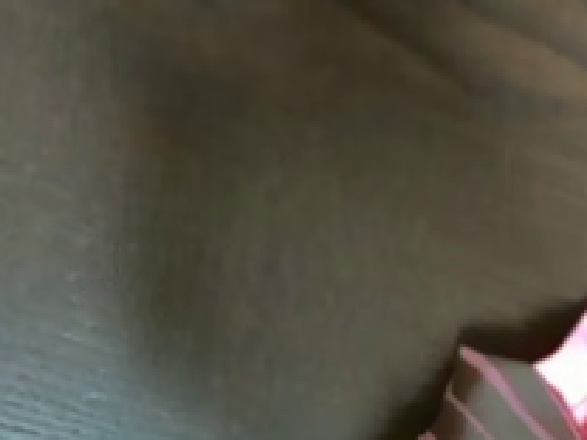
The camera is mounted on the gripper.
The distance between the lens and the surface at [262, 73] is 22 cm.
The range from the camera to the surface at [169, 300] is 21 cm.
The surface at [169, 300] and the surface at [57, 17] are 7 cm apart.
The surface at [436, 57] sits 22 cm from the camera.
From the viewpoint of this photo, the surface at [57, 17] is 21 cm away.
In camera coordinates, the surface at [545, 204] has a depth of 23 cm.
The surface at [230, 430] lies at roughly 21 cm from the camera.
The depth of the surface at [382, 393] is 22 cm.
